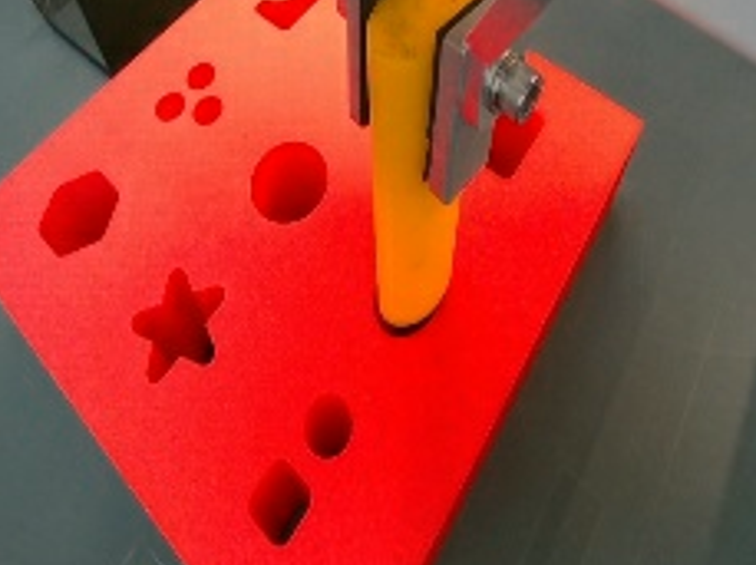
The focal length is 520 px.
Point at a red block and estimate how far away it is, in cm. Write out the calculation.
Location: (212, 325)
Endpoints: (40, 148), (504, 415)
Span in pixels = √((504 - 40)² + (415 - 148)²) = 535 px
Real span ≈ 23.1 cm
Distance = focal length × real span / span in pixels = 520 × 23.1 / 535 = 22.5 cm
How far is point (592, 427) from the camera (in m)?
0.231
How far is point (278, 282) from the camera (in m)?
0.212
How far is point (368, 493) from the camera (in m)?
0.175
